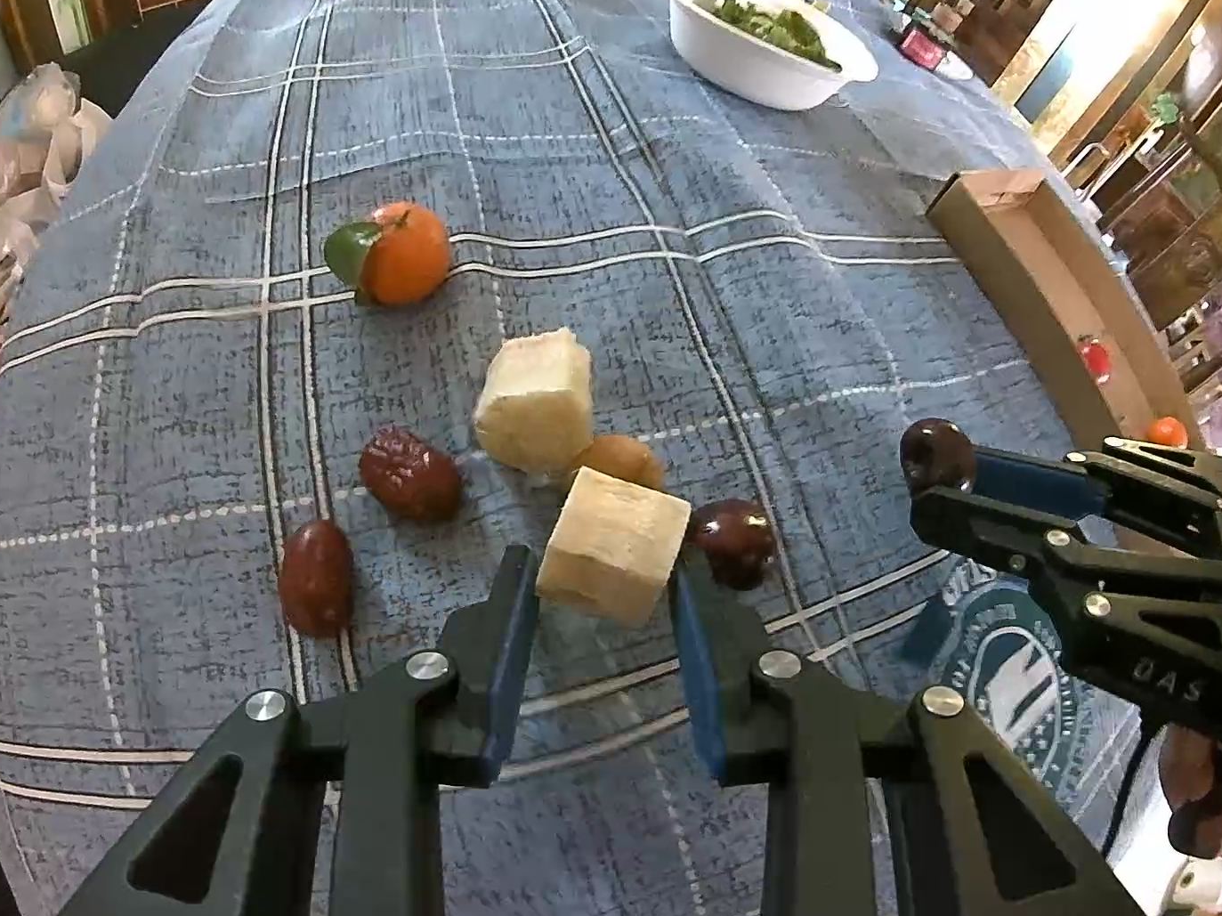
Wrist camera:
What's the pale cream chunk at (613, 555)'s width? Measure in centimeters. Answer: 2.6 centimeters wide.
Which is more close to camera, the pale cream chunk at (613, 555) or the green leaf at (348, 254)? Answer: That's the pale cream chunk.
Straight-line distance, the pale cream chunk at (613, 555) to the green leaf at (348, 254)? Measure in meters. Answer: About 0.120 meters apart.
